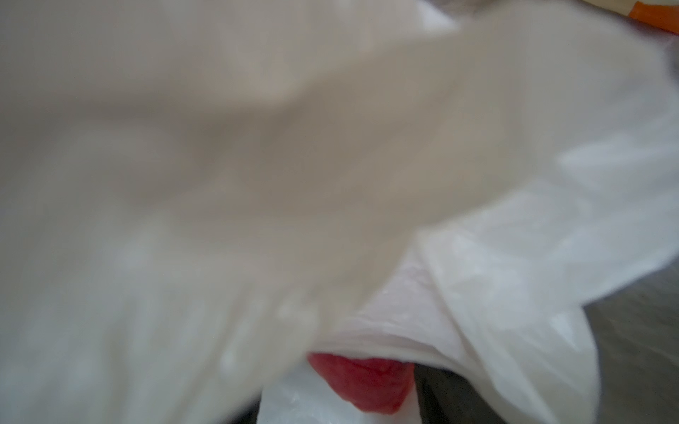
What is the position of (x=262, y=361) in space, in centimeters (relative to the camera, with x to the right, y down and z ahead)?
(-7.1, 13.3, 22.6)

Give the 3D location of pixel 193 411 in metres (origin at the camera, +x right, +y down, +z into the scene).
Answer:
(-0.036, 0.046, 0.059)

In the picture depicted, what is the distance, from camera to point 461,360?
0.150 meters

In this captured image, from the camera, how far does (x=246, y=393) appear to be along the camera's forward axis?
16.0 cm

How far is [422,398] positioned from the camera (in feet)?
0.294

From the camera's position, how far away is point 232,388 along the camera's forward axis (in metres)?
0.075

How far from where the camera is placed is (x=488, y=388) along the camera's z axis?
0.110 m

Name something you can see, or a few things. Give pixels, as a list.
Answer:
- apple (363, 382)

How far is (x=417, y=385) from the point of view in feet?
0.305

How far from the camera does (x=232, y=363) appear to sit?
7.6cm

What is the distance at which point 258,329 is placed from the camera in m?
0.239
